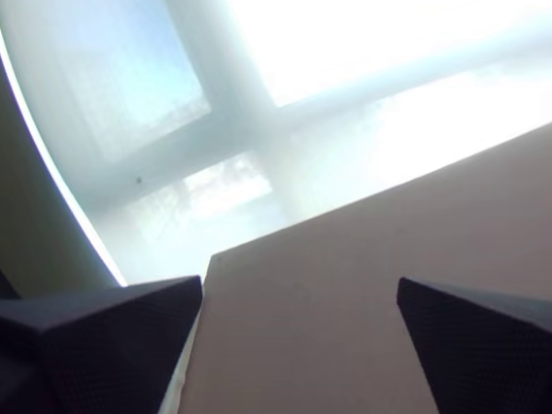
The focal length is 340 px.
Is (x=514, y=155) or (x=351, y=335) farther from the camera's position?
(x=514, y=155)

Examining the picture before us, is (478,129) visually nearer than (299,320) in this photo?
No

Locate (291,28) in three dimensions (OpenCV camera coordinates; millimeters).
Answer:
(27, -377, 639)

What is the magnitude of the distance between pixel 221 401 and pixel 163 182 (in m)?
0.569

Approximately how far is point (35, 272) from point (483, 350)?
1284mm

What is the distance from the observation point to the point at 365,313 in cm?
38.0

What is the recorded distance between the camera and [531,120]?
67.2 cm

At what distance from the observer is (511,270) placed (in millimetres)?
318

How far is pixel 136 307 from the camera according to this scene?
0.237 ft

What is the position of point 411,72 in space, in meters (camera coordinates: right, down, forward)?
(0.299, -0.301, 0.663)

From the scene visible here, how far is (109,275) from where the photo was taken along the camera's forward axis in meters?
0.923

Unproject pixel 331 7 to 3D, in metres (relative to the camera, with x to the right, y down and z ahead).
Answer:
(0.113, -0.424, 0.615)

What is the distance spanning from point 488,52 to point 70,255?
1293 millimetres

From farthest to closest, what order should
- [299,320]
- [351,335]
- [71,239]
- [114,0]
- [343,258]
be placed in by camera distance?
[71,239] > [114,0] > [343,258] > [299,320] > [351,335]

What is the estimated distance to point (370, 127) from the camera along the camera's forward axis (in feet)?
2.361

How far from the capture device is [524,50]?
605mm

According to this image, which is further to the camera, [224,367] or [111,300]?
[224,367]

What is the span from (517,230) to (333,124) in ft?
1.509

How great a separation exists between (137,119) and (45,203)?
0.430 m

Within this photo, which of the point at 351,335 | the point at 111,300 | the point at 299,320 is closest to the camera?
the point at 111,300

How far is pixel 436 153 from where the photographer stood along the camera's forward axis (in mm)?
729

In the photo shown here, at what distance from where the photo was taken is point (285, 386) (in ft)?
1.092

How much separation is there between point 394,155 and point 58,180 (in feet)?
2.924
